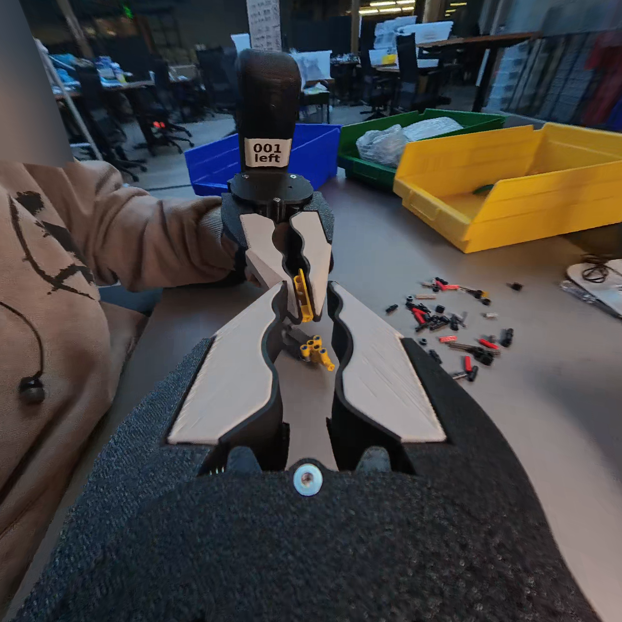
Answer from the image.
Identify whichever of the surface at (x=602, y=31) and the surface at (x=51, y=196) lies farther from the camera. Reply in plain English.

The surface at (x=602, y=31) sits farther back.

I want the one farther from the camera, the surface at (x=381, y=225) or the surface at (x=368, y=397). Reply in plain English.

Farther: the surface at (x=381, y=225)

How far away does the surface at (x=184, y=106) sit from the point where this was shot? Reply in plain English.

Maybe 4.666 metres.

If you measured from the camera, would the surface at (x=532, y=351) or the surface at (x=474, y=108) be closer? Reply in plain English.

The nearer one is the surface at (x=532, y=351).

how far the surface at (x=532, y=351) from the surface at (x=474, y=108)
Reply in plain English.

Straight line: 3.584 metres.

